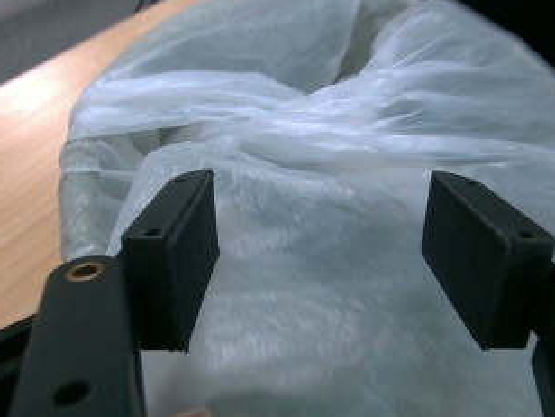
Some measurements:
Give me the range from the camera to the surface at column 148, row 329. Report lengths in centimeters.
Around 8.1 centimeters
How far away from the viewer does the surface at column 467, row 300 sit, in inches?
Around 3.5 inches
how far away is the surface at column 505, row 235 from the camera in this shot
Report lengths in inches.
Around 2.9 inches
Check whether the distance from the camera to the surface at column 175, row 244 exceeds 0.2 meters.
Nope
